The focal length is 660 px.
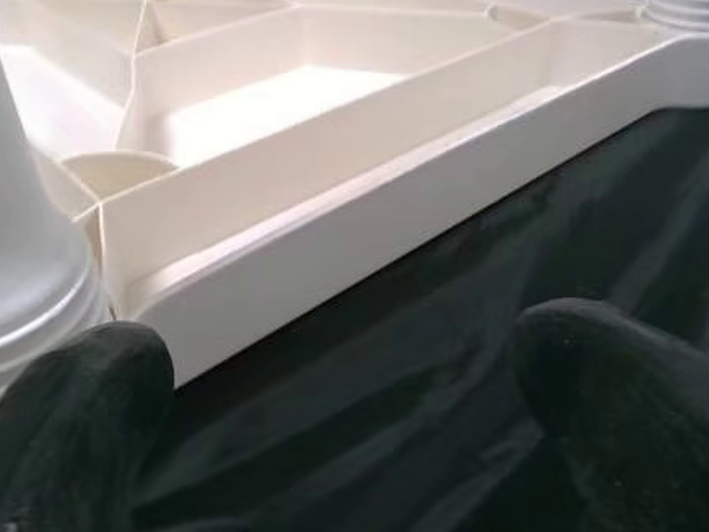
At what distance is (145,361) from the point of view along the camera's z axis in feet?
0.282

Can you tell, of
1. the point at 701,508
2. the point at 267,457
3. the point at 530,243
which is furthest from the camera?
the point at 530,243

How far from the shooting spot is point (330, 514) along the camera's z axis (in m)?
0.158

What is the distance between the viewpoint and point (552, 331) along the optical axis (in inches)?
3.71

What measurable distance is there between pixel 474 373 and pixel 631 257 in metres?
0.083

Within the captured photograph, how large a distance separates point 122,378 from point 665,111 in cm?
32.5

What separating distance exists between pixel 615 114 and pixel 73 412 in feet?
0.906

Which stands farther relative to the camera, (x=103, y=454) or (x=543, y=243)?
(x=543, y=243)

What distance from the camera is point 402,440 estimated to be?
0.575 feet

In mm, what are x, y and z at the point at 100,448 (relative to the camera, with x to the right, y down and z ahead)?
(-27, 20, 68)

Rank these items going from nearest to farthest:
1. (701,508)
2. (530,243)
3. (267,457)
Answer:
(701,508) → (267,457) → (530,243)

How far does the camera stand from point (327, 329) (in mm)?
203

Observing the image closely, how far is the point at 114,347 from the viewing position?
8.1 centimetres

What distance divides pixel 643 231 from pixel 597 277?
38 mm

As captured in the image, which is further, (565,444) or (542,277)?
(542,277)

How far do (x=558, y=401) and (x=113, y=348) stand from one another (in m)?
0.059

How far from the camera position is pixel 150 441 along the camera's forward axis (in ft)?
0.286

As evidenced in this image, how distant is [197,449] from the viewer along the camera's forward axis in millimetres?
168

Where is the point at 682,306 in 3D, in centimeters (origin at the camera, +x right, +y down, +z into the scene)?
(10.3, 1.3, 22.0)

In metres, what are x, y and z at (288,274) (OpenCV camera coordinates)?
(-0.019, 0.002, 0.190)

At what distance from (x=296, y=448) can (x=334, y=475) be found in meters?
0.012

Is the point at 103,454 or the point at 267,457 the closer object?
the point at 103,454

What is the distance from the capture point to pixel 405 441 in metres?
0.175
